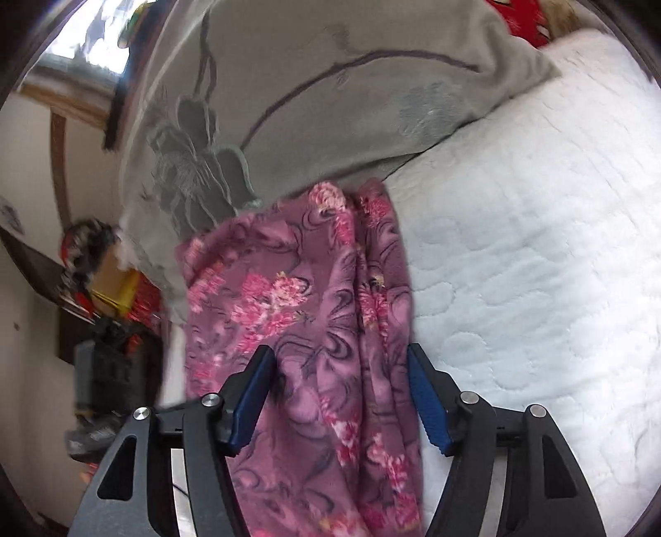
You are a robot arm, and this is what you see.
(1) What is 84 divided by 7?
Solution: 12
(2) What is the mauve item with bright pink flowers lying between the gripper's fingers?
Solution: It is a piece of folded floral fabric, possibly a garment.
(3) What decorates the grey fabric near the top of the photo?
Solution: A flower and curving stems
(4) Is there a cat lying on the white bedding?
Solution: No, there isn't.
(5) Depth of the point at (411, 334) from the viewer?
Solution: 113 mm.
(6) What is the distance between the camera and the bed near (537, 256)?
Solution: 80 mm.
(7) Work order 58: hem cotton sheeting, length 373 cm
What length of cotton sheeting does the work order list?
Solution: 373 cm
